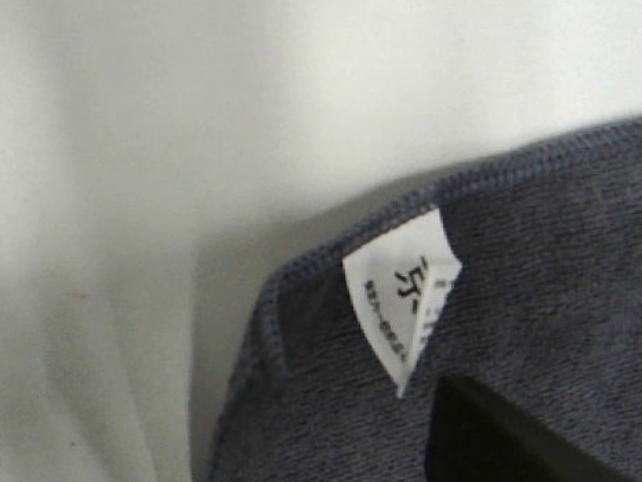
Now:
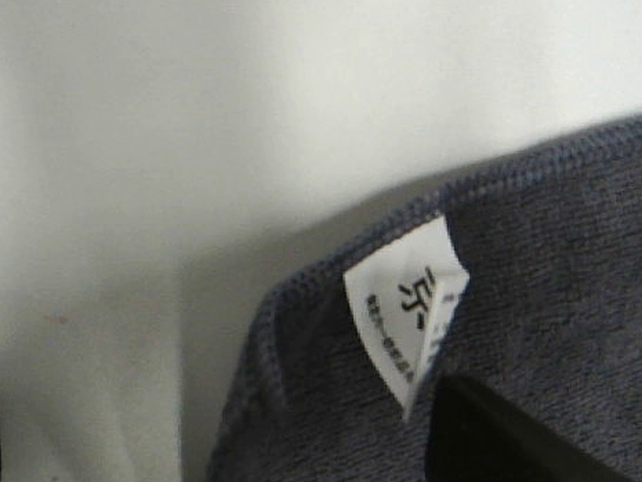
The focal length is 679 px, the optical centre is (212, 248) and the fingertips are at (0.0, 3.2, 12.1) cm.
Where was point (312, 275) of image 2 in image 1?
[313, 259]
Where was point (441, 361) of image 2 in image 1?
[434, 345]
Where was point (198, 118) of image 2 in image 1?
[211, 111]
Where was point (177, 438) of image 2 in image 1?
[186, 411]
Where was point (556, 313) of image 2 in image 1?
[544, 304]
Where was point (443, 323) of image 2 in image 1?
[435, 307]
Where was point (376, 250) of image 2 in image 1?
[373, 238]
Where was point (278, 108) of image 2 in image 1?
[286, 104]
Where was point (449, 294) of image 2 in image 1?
[441, 280]
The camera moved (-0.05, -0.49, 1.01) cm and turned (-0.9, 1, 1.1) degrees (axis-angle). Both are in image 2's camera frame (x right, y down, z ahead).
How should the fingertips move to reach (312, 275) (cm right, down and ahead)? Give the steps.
Match in image 1: (313, 259)
Lens distortion: small
Corrected for the turn = (313, 259) rotated by (0.9, -1, -1.1) degrees = (301, 246)
Parallax in y = 246 − 275 = -29 px
Pixels from centre = 246 − 248 = -2 px
Depth = (focal length × move down − pixels from centre × move ahead) ÷ parallax = (679 × (-0.49) − (-2) × 1.01) ÷ (-29) = (-332.71 − (-2.02)) ÷ (-29) = -330.69 ÷ (-29) = 11.4 cm
Right of the camera = (x − centre x) × depth ÷ focal length = (312 − 212) × 11.4 ÷ 679 = 1.7 cm
Down from the camera = (y − centre y) × depth ÷ focal length = (275 − 248) × 11.4 ÷ 679 = 0.5 cm
From the fingertips = (right, down, depth) − fingertips = (1.7, 0.5, 11.4) − (0.0, 3.2, 12.1) = (1.7, -2.7, -0.7) cm
Between the fingers? no
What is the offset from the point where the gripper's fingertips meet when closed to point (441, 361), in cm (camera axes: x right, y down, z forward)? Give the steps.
Match in image 1: (434, 345)
Lens distortion: small
Corrected for the turn = (434, 345) rotated by (0.9, -1, -1.1) degrees = (422, 330)
Parallax in y = 330 − 361 = -31 px
Pixels from centre = 330 − 248 = 82 px
Depth = (focal length × move down − pixels from centre × move ahead) ÷ parallax = (679 × (-0.49) − 82 × 1.01) ÷ (-31) = (-332.71 − 82.82) ÷ (-31) = -415.53 ÷ (-31) = 13.4 cm
Right of the camera = (x − centre x) × depth ÷ focal length = (441 − 212) × 13.4 ÷ 679 = 4.5 cm
Down from the camera = (y − centre y) × depth ÷ focal length = (361 − 248) × 13.4 ÷ 679 = 2.2 cm
From the fingertips = (right, down, depth) − fingertips = (4.5, 2.2, 13.4) − (0.0, 3.2, 12.1) = (4.5, -1.0, 1.3) cm
Between the fingers? no
